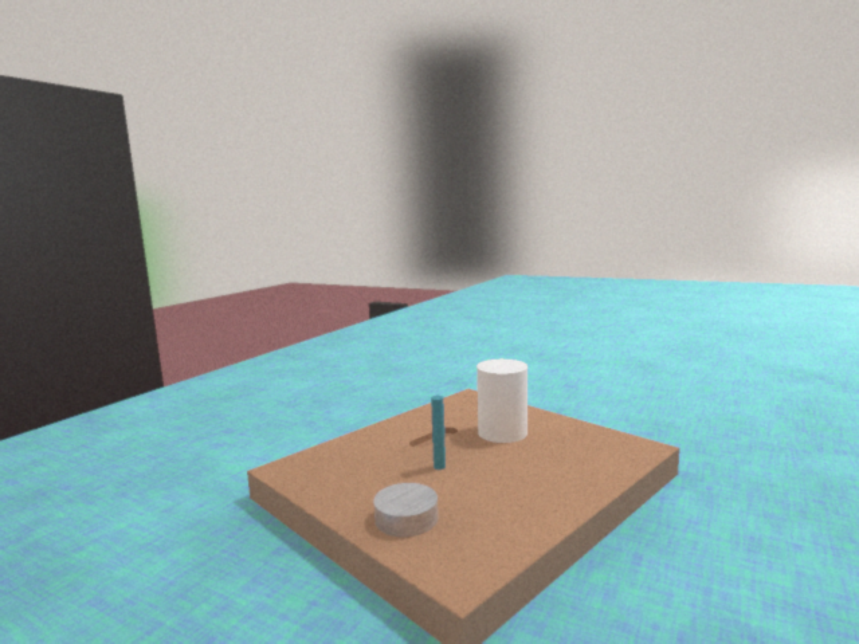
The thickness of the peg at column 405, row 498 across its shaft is 0.033 meters.
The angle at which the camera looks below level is 12 deg.
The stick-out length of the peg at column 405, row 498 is 0.012 meters.
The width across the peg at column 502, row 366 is 0.035 meters.
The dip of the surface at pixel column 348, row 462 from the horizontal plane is 0 deg.
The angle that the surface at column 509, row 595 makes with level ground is 90 deg.
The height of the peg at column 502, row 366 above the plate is 0.049 meters.
